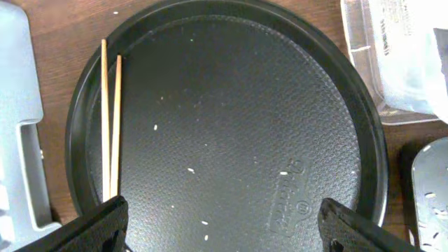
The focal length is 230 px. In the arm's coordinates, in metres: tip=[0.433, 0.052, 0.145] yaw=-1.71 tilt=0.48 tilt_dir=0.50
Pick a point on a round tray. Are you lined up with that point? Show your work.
Round tray: at (253, 137)
Spot straight below the gripper: (265, 152)
Gap right in the picture ≈ -0.012 m
Gap up in the picture ≈ 0.015 m
Picture right, in the arm's axes = (cos(yaw), sin(yaw)) = (cos(-1.71), sin(-1.71)) = (-0.139, -0.990)
Picture up, in the arm's axes = (-sin(yaw), cos(yaw)) = (0.990, -0.139)
Move = gap right × picture right + gap up × picture up = -0.012 × (-0.139, -0.990) + 0.015 × (0.990, -0.139) = (0.017, 0.010) m
Target = tip + move = (0.433, 0.052) + (0.017, 0.010) = (0.450, 0.062) m
Length of the move = √(0.017² + 0.010²) = 0.01972 m
Lined up (within 0.02 m)? 0.01972 < 0.02, so yes
